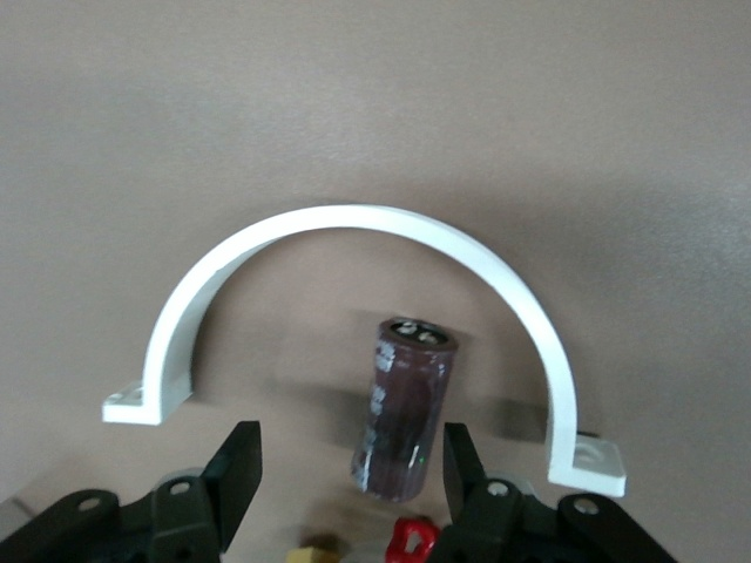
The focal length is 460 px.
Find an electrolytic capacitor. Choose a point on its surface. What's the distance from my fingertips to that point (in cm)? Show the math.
Where the fingertips would meet: pixel (350, 458), depth ≈ 16.4 cm
Electrolytic capacitor: pixel (403, 406), depth ≈ 15.5 cm
Ahead = object depth - fingertip depth = 15.5 - 16.4 = -0.9 cm
Right of the fingertips ≈ 1.8 cm
Down from the fingertips ≈ -2.1 cm
Distance = sqrt(ahead^2 + right^2 + down^2) = sqrt((-0.9)^2 + 1.8^2 + (-2.1)^2) = 2.9 cm
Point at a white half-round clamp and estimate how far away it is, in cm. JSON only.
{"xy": [352, 217], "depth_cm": 15.1}
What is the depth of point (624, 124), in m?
0.152
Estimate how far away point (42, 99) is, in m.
0.182
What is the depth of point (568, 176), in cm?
15.8
